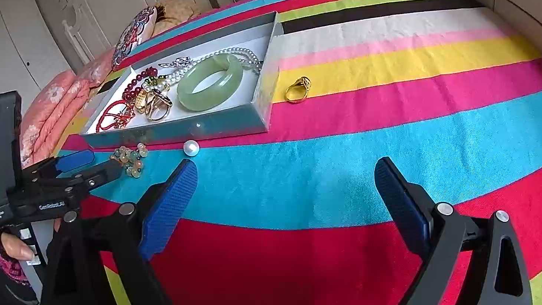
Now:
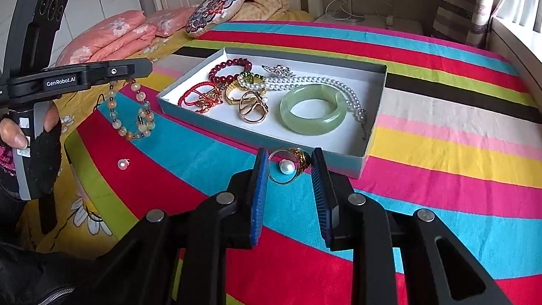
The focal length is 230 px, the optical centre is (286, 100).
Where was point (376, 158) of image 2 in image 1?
[283, 102]
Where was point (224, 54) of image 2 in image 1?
[132, 71]
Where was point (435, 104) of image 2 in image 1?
[344, 28]
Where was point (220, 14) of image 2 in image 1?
[136, 42]
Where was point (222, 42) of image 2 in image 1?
[133, 63]
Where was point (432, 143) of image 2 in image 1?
[350, 63]
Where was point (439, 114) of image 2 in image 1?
[351, 35]
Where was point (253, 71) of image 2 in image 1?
[158, 75]
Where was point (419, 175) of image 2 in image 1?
[341, 102]
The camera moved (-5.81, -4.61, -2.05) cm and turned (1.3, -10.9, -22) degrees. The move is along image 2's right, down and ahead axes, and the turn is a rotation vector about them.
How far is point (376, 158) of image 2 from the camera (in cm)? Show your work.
In image 1: (283, 102)
Lens distortion: too large to triangulate
Estimated depth ≈ 21.6 cm
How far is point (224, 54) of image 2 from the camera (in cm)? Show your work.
In image 1: (132, 71)
Lens distortion: too large to triangulate
Estimated depth ≈ 41.9 cm
